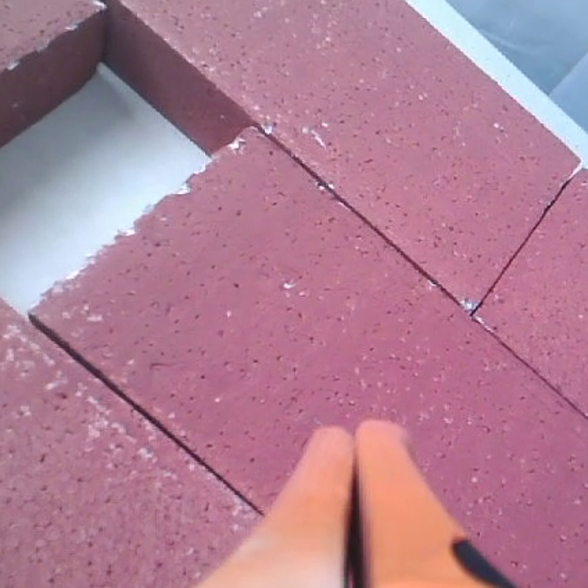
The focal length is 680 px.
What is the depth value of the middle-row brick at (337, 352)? I'd estimate 270mm.
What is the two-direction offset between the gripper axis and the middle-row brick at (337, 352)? The gripper should go 8mm to the left and 43mm down.
